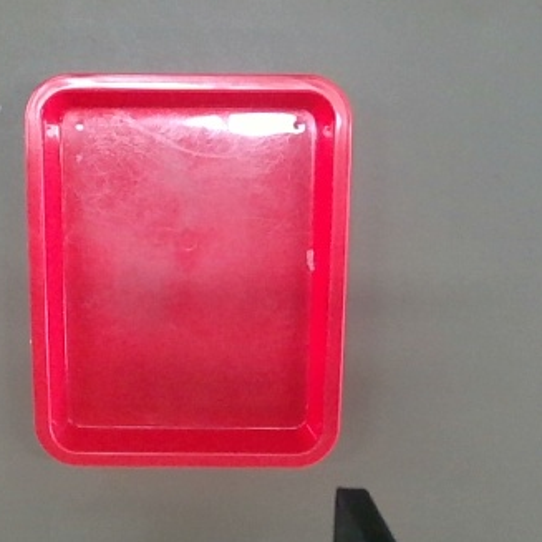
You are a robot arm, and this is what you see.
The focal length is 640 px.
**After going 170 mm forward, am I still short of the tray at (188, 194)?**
yes

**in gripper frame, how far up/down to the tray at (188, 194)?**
up 77 mm

